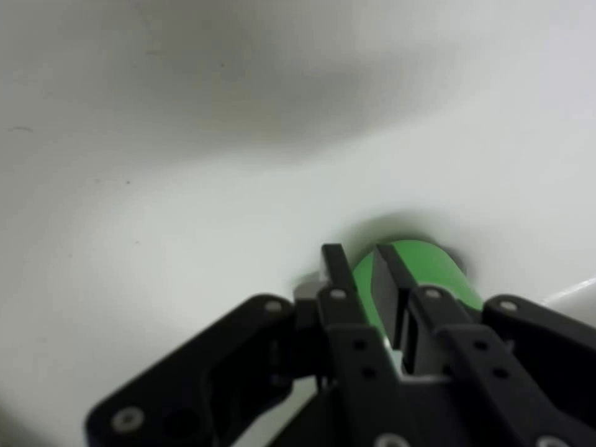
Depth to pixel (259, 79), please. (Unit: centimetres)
Close to 20.5 centimetres.
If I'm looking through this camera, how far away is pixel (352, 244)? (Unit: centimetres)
Estimated at 26.9 centimetres.
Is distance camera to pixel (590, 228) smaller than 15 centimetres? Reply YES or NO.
NO
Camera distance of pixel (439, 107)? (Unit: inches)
It's roughly 9.1 inches from the lens.
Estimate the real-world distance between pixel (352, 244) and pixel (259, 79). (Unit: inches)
About 4.4 inches apart.
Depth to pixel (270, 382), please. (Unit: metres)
0.122 metres.
